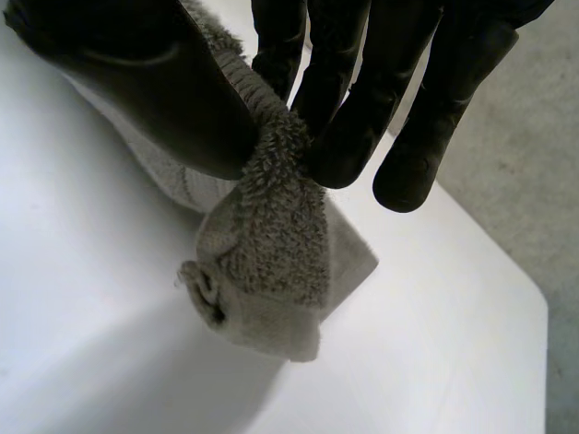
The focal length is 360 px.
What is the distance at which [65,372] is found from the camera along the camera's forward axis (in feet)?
0.674

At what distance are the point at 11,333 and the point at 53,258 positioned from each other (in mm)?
50

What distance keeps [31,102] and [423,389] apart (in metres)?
0.421

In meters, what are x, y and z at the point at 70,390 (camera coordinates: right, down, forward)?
(-0.123, 0.097, 0.202)

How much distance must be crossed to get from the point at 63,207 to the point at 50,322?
83 millimetres

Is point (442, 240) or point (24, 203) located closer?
point (24, 203)

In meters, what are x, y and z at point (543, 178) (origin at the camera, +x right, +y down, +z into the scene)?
(0.446, -0.068, 0.633)

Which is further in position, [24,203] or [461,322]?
[461,322]

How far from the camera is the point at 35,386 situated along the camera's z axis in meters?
0.195

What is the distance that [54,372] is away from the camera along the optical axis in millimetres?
203

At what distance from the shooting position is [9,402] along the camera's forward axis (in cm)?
18.8

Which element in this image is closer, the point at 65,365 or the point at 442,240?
the point at 65,365

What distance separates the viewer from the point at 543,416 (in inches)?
17.18

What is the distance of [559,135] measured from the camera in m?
0.603

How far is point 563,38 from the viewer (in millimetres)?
565

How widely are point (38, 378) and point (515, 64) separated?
74.8cm

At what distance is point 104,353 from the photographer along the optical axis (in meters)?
0.219
